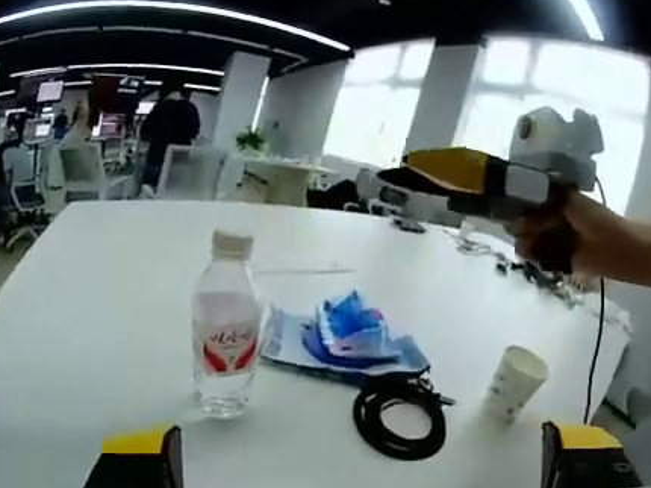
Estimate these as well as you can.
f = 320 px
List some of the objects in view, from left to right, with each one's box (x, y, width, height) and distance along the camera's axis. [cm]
- computer monitor: [92, 114, 32, 25], 216.1 cm
- office chair: [154, 144, 73, 56], 172.2 cm
- clear plastic water bottle: [192, 229, 70, 189], 22.7 cm
- green potted plant: [235, 126, 31, 27], 334.6 cm
- coiled black cable: [353, 374, 101, 87], 36.2 cm
- paper cup: [483, 346, 65, 75], 33.4 cm

